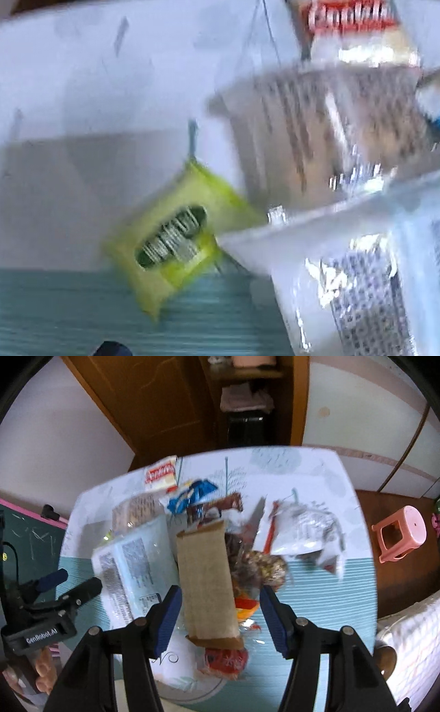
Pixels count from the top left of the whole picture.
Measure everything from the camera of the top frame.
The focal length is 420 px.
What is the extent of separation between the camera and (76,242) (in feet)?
0.69

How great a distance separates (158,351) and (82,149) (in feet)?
0.39

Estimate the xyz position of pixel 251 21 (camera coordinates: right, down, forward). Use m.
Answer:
(0.017, -0.101, 0.257)

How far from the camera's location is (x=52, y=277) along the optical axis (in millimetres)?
203

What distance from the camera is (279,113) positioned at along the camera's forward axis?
6.94 inches

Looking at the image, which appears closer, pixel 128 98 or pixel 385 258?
pixel 385 258

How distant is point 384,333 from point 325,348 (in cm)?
2.2

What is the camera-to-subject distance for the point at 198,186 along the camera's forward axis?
196mm

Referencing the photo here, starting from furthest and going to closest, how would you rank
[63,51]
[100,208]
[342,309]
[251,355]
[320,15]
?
[63,51] > [320,15] > [100,208] > [251,355] > [342,309]

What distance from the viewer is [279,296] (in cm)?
12.8

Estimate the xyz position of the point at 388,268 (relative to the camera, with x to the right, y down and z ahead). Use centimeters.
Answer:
(5.6, 3.0, 13.0)

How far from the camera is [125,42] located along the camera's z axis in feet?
0.86

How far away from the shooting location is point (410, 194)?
14.0 cm

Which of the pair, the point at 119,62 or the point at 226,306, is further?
the point at 119,62

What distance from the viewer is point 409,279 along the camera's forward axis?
0.13 meters

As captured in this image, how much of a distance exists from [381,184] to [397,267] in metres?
0.04

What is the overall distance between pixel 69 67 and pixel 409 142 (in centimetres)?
21.1
